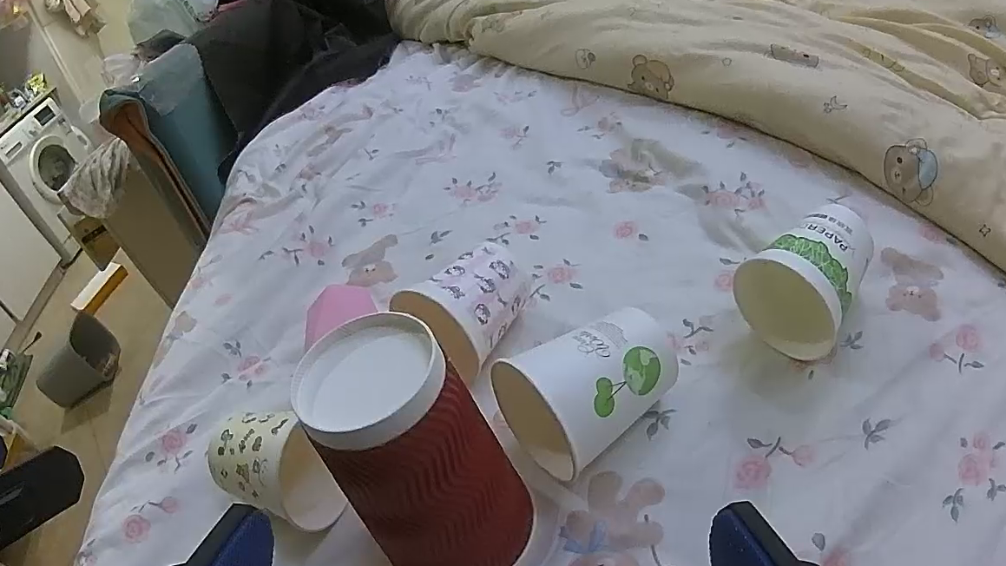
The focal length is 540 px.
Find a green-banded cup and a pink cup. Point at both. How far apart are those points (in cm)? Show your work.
Green-banded cup: at (808, 283), depth: about 24.3 cm
Pink cup: at (337, 305), depth: about 34.7 cm
Offset in the image plane: about 26.9 cm
Depth offset = 34.7 - 24.3 = 10.4 cm
Distance = sqrt(offset in the image plane^2 + depth offset^2) = sqrt(26.9^2 + 10.4^2) = 28.8 cm
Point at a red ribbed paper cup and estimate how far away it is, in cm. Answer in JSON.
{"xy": [417, 457], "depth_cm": 18.9}
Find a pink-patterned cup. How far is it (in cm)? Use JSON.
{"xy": [465, 300], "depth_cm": 31.0}
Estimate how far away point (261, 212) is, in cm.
55.1
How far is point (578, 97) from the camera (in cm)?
56.4
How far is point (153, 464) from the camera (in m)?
0.340
